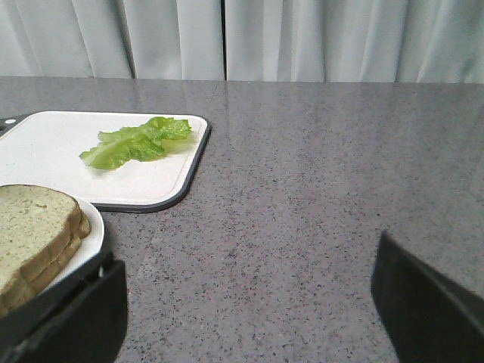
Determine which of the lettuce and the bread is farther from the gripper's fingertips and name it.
the lettuce
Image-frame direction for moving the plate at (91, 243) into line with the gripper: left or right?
right
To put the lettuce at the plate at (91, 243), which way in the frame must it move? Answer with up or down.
down
